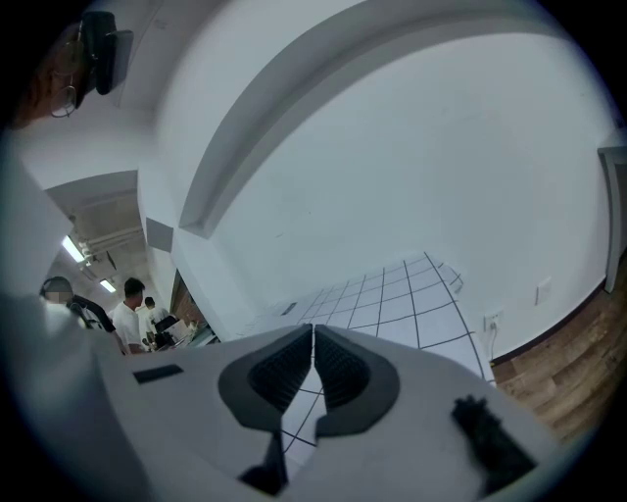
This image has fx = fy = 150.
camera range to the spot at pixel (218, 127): 366 mm.
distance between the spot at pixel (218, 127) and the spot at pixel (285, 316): 721 mm.
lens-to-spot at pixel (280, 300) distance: 727 mm.
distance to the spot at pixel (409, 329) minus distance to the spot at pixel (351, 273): -318 mm.
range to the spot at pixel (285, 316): 526 mm.
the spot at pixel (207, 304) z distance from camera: 766 mm.
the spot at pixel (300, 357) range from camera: 82 mm.
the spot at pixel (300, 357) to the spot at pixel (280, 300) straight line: 693 mm.
